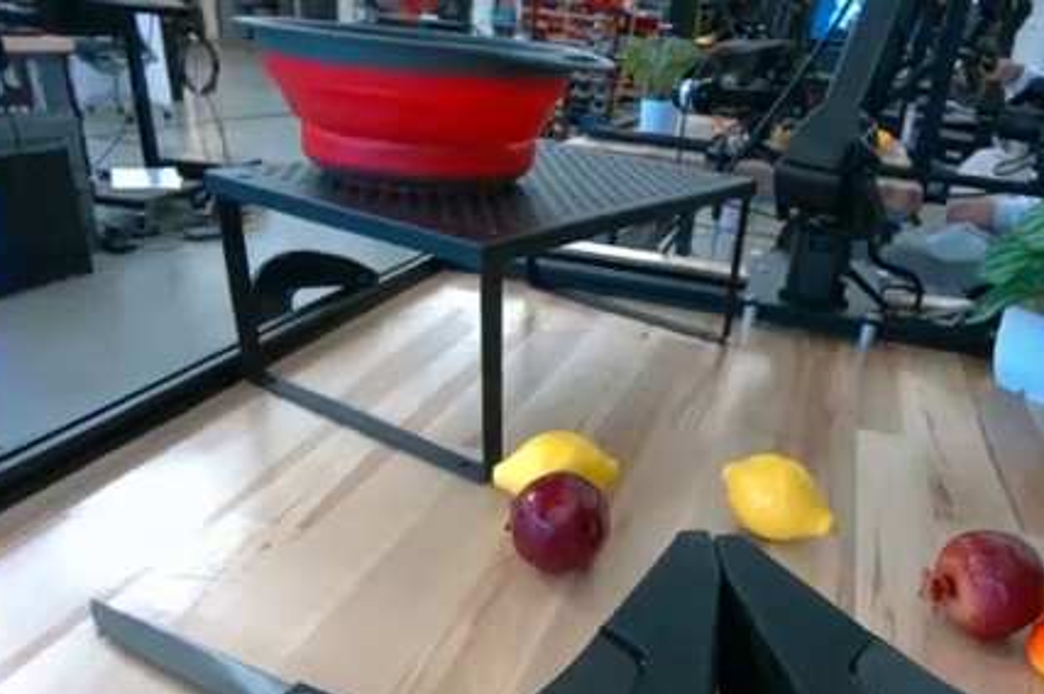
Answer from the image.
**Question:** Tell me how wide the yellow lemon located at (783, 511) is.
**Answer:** approximately 5 cm

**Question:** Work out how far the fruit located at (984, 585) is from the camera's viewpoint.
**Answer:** approximately 35 cm

